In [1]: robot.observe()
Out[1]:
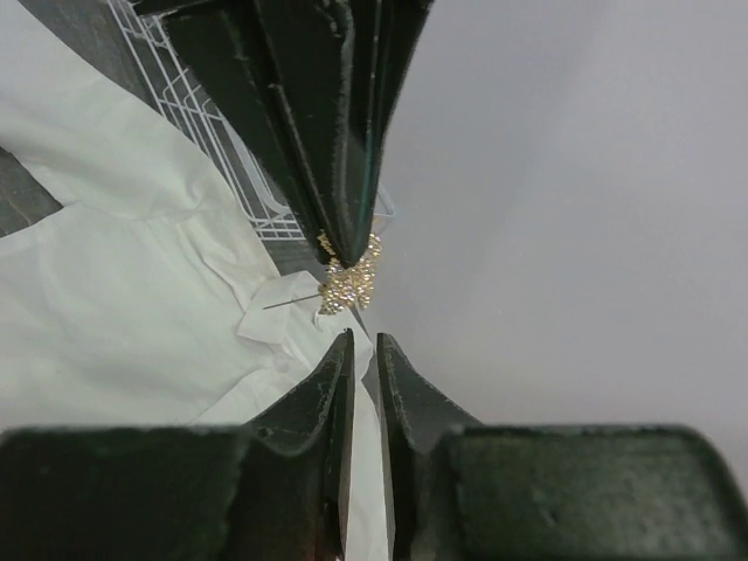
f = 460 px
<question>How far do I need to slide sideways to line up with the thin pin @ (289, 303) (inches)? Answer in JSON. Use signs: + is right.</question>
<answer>{"right_in": -3.6}</answer>
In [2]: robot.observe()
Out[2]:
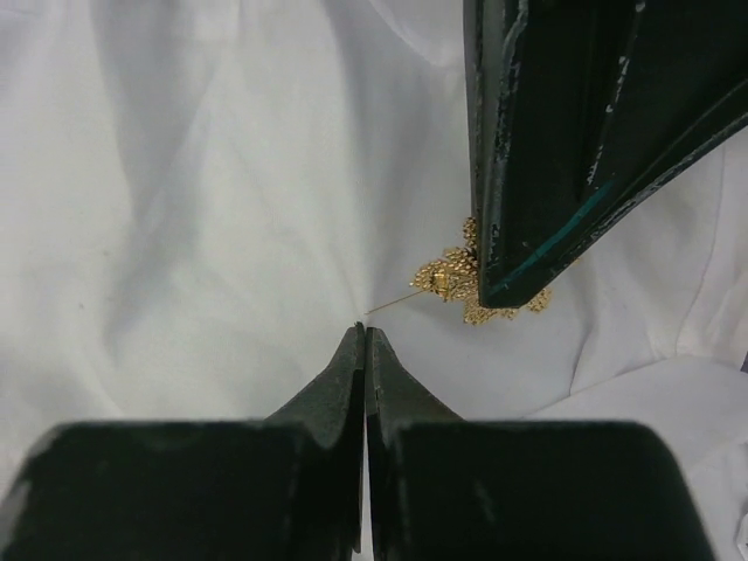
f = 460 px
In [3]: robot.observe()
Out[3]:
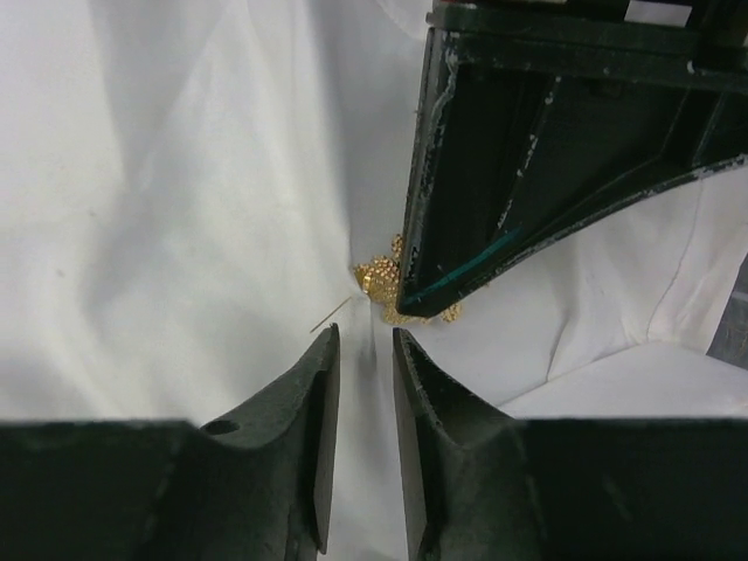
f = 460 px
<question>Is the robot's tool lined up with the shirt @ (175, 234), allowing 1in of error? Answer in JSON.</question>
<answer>{"answer": false}</answer>
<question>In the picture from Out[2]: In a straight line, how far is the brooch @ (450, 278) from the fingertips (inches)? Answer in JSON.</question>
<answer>{"answer_in": 1.5}</answer>
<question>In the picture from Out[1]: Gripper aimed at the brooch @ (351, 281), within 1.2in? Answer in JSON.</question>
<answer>{"answer": true}</answer>
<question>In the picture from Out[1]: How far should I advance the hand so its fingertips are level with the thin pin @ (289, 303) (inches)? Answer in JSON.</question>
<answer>{"answer_in": 9.5}</answer>
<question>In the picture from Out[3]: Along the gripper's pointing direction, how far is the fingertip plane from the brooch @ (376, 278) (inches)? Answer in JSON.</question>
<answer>{"answer_in": 1.0}</answer>
